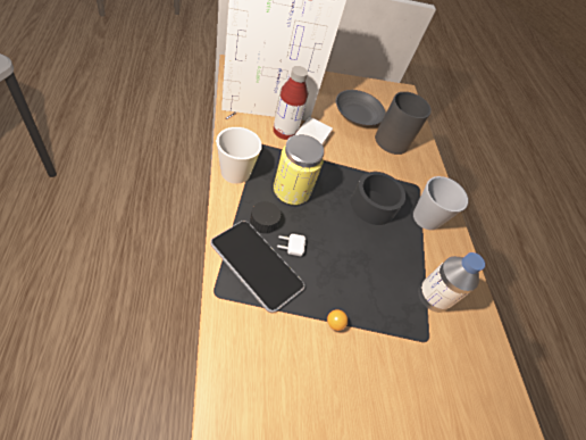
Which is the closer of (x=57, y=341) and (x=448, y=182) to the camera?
(x=448, y=182)

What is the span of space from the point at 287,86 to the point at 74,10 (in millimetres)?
1891

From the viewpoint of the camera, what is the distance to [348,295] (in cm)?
63.9

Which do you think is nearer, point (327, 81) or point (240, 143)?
point (240, 143)

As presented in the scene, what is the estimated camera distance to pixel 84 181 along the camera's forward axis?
4.837 feet

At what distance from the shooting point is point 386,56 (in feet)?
3.55

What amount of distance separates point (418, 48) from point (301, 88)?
2.20 meters

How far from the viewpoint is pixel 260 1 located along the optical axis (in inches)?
25.72

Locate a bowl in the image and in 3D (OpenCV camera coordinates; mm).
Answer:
(360, 107), at (161, -266, 929)

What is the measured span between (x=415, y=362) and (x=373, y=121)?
1.783ft

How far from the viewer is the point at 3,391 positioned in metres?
1.05

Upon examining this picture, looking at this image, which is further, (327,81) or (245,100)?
(327,81)

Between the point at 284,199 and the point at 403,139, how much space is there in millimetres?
306

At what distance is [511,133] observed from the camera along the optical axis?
7.332ft

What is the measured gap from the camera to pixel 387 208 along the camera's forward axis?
701 mm

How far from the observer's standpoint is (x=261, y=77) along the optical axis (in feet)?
2.53

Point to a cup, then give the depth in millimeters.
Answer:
[443, 196], 757 millimeters

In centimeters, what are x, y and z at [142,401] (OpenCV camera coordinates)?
(-41.8, 50.7, 110.0)

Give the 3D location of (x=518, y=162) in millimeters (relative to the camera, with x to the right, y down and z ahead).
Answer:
(1224, -314, 2093)

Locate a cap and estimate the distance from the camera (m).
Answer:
(265, 217), 0.662 m
